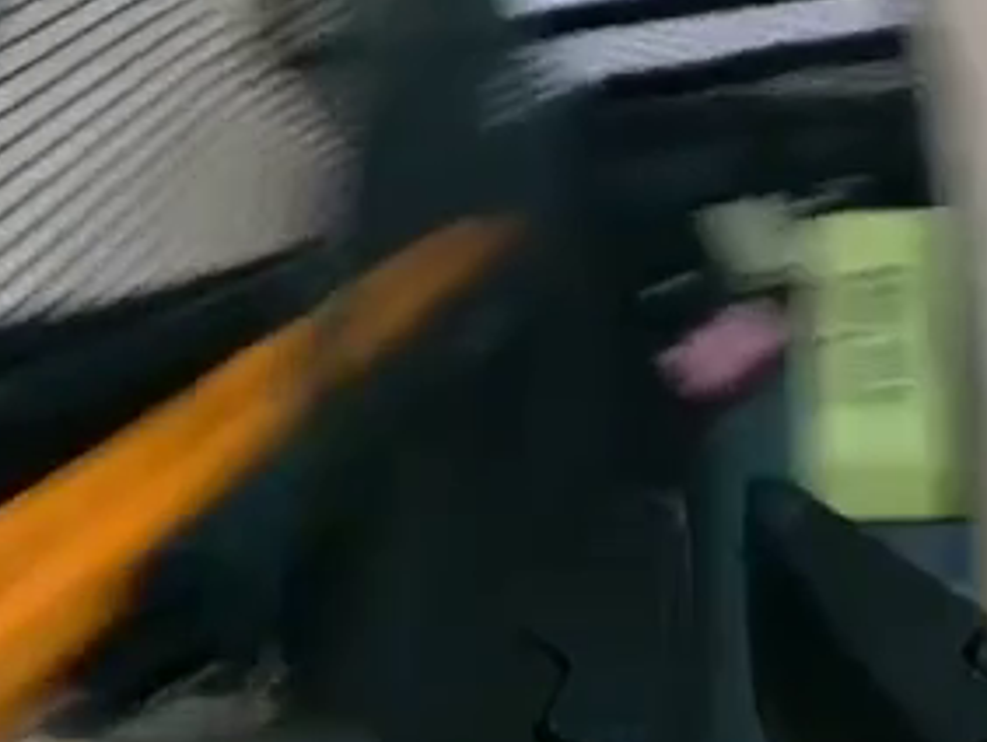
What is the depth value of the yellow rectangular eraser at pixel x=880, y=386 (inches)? 7.2 inches
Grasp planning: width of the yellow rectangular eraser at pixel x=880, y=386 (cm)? 2.3 centimetres
